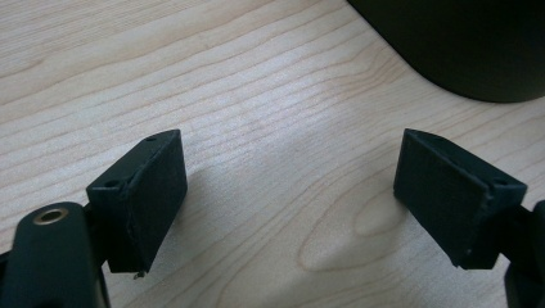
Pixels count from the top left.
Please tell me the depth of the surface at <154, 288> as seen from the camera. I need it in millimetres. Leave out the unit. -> 87
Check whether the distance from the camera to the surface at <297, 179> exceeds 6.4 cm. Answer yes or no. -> yes
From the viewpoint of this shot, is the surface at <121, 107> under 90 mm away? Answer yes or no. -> no
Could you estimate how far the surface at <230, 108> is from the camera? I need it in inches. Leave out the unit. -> 4.5
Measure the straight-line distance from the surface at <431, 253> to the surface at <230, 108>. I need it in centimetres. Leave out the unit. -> 9.0
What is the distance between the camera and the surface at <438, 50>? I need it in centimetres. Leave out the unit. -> 11.0
